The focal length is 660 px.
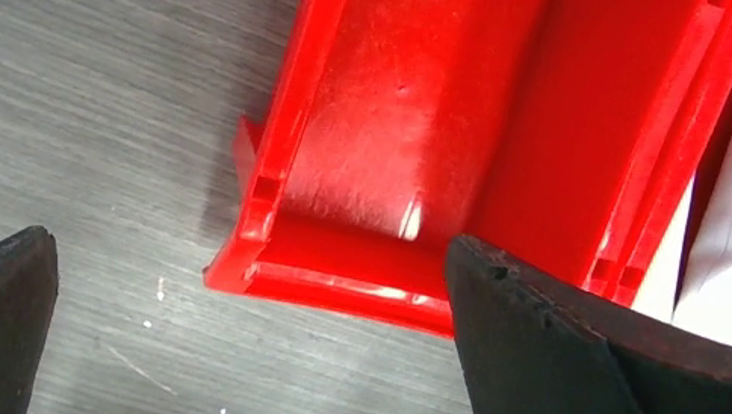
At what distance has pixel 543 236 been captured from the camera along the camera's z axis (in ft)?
0.804

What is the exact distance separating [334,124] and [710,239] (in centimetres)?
15.4

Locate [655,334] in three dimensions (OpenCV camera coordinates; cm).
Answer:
(3.8, 1.7, 9.5)

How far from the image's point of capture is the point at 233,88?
25.0 centimetres

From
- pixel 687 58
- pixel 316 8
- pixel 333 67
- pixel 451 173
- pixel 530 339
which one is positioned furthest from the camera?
pixel 451 173

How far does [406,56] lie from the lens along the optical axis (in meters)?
0.263

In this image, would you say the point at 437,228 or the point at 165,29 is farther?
the point at 437,228

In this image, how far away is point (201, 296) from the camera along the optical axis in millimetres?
274

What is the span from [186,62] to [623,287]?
0.561ft

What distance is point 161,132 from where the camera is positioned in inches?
9.76

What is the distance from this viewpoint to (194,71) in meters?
0.244

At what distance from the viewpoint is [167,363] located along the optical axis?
28.0cm

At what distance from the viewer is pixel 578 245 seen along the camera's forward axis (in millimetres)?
227

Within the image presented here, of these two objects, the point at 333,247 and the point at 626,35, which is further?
the point at 333,247

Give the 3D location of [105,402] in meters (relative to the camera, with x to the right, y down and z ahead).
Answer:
(-0.115, 0.087, 0.279)

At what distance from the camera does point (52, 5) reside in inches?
8.77

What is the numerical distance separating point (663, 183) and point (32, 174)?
221mm

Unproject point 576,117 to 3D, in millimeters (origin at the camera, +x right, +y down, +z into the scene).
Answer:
(73, -32, 242)

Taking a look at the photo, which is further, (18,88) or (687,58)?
(18,88)

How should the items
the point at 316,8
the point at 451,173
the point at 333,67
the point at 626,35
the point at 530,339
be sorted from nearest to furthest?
the point at 530,339 → the point at 316,8 → the point at 626,35 → the point at 333,67 → the point at 451,173

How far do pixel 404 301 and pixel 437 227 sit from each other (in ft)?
0.171

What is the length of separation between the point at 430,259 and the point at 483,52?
87 mm

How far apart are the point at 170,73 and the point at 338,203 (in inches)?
3.42
